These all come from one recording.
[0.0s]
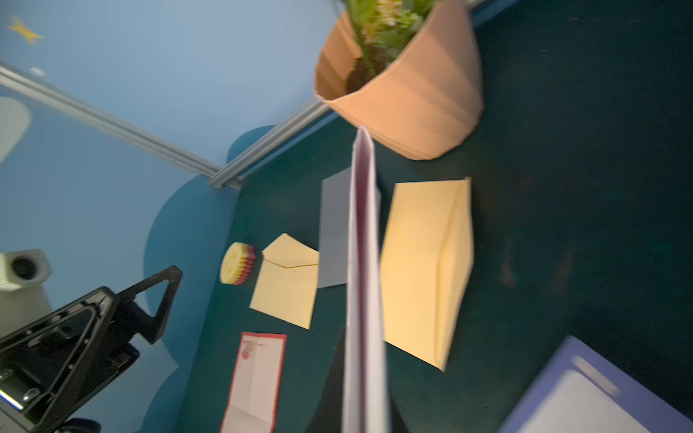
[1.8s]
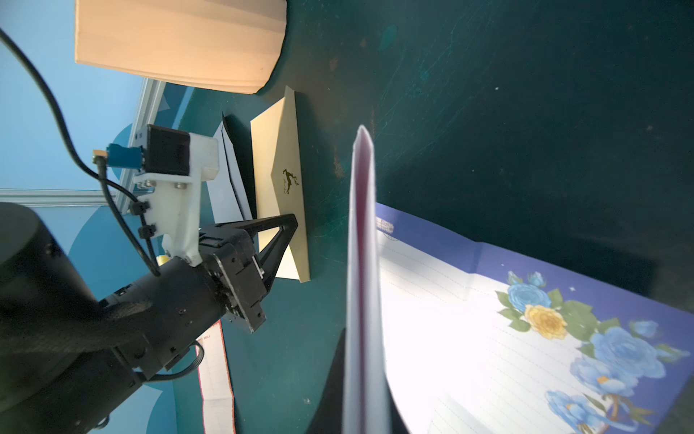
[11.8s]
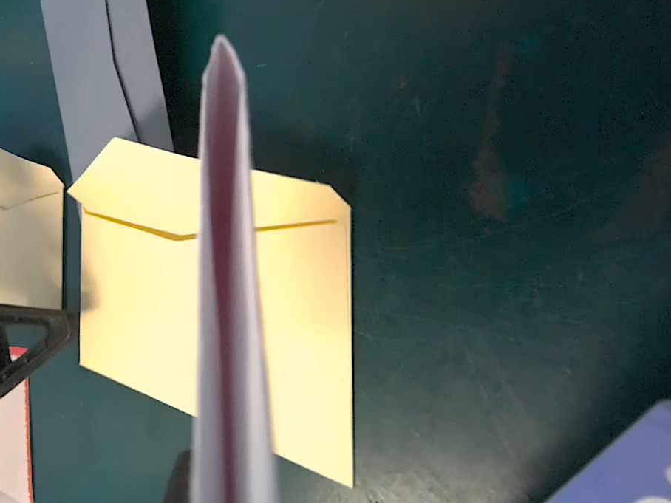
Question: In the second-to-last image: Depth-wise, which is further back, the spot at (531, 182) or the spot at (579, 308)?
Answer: The spot at (531, 182)

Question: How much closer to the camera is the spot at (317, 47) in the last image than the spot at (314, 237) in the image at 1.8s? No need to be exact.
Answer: 0.05 metres

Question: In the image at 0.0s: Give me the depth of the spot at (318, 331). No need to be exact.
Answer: 0.41 metres

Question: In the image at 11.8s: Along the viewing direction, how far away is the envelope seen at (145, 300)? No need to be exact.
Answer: 0.30 metres

